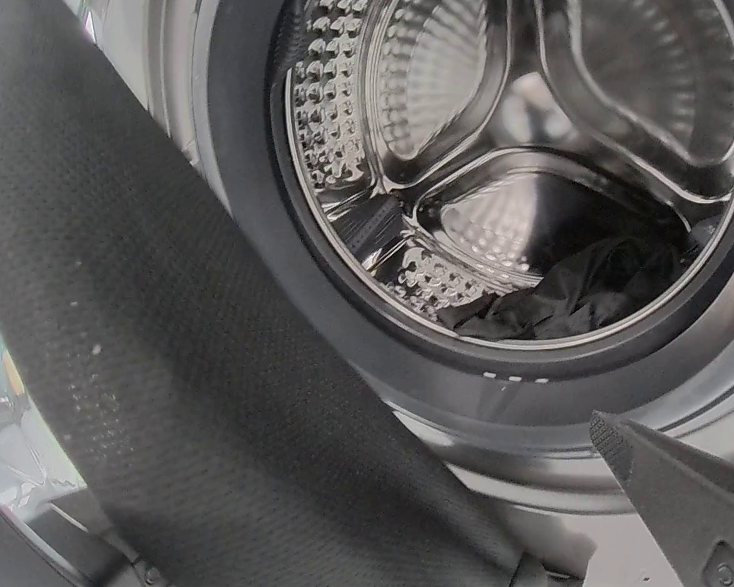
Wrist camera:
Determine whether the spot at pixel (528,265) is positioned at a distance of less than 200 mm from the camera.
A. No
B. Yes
A. No
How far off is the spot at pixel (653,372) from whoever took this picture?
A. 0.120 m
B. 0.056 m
A. 0.120 m
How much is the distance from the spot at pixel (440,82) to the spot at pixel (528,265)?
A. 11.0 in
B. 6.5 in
A. 11.0 in
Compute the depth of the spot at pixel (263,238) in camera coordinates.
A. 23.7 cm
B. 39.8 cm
A. 23.7 cm
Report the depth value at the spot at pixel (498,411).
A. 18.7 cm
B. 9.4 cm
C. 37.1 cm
A. 18.7 cm
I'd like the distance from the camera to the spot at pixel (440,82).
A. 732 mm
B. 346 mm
B. 346 mm
